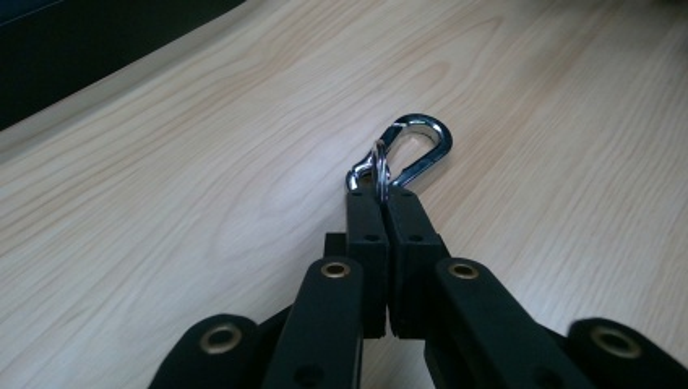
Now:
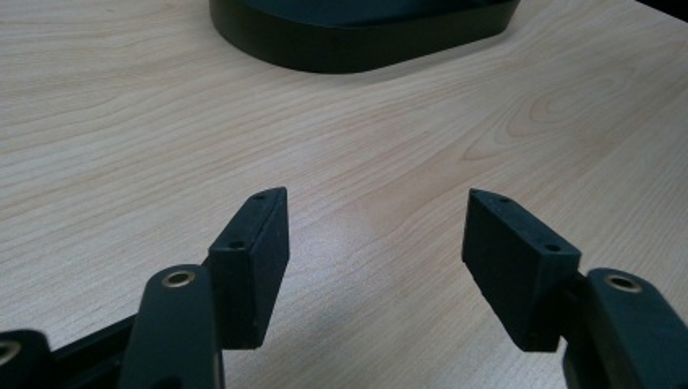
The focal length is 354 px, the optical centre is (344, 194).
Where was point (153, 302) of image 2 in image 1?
on the gripper
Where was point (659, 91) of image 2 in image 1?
[540, 65]
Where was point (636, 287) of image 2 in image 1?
on the gripper
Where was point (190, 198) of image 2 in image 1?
out of view
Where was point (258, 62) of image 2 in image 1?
out of view
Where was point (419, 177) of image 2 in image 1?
out of view
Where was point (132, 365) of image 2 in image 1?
on the gripper
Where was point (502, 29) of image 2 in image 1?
out of view
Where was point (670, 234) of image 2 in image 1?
out of view
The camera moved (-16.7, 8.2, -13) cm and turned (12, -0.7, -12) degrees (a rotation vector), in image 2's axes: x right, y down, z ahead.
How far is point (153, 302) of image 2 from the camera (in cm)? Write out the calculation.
Same point in image 1: it moves with the camera, so can't triangulate
Depth ≈ 6.0 cm
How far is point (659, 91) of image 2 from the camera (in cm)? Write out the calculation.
Same point in image 1: (540, 65)
Lens distortion: small
With the camera's turn undone = (540, 65) rotated by (-12, 0.7, 12) degrees = (552, 185)
Disparity in x = 552 − 659 = -107 px
Pixels from centre = 552 − 344 = 208 px
Depth = (focal length × move right − pixels from centre × move ahead) ÷ disparity = (354 × (-16.7) − 208 × (-13)) ÷ (-107) = (-5911.8 − (-2704)) ÷ (-107) = -3207.8 ÷ (-107) = 30.0 cm
